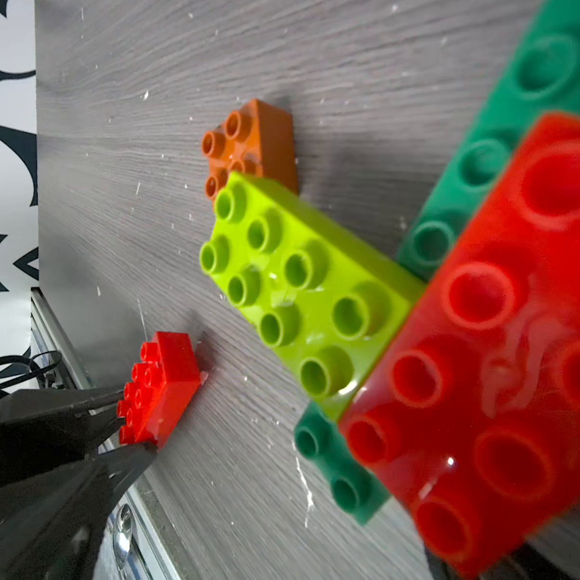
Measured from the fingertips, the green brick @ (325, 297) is 5.5 cm away.
